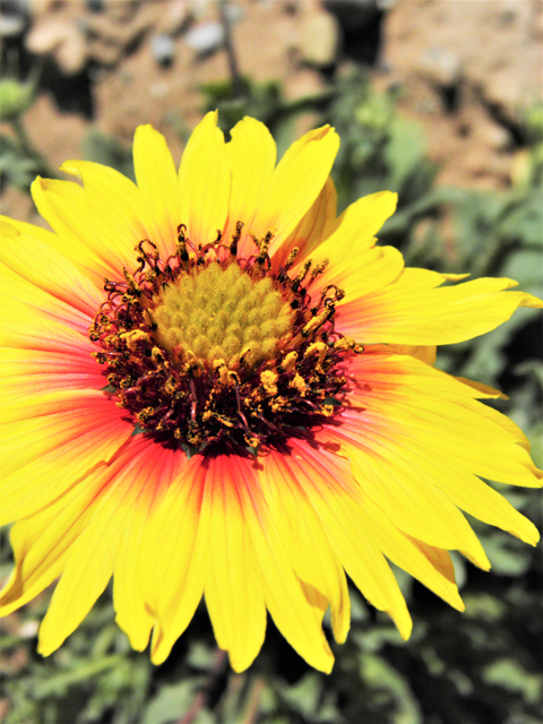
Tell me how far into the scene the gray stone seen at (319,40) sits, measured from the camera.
205mm
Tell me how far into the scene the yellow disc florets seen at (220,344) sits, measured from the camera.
97mm
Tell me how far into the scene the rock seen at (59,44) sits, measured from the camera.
202mm
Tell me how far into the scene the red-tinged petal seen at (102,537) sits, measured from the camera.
87mm
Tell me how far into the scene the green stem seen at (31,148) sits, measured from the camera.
147mm
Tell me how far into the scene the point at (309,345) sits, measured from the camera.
100mm
